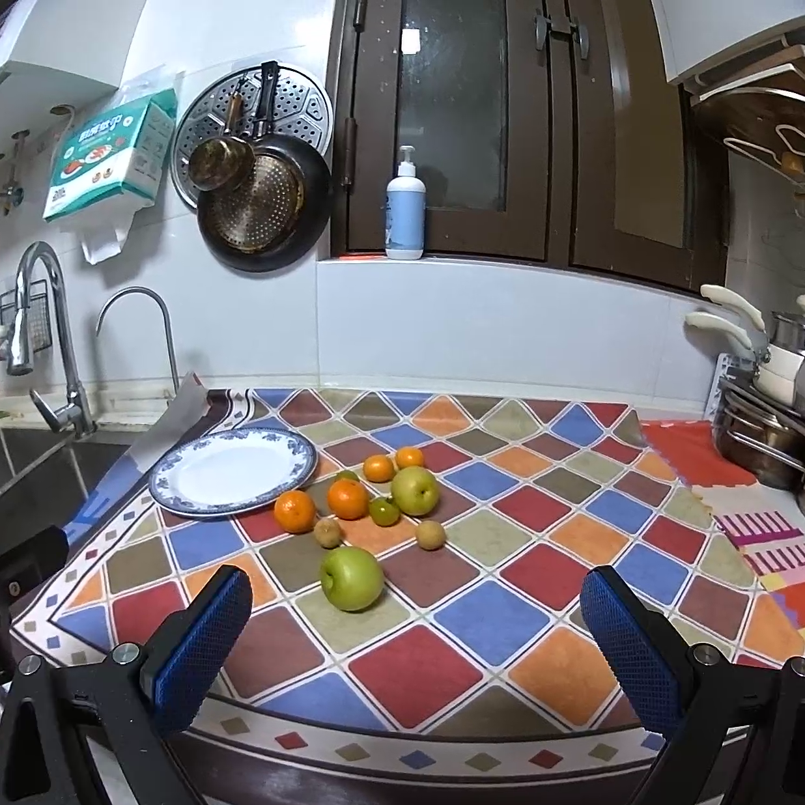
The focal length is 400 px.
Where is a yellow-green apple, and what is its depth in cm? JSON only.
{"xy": [414, 491], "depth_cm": 38.6}
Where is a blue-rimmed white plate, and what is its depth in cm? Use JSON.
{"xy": [170, 492], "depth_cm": 40.2}
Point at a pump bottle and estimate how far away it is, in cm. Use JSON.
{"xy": [406, 209], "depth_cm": 52.2}
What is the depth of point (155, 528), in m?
0.355
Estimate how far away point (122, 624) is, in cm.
24.0
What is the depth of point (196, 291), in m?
0.573
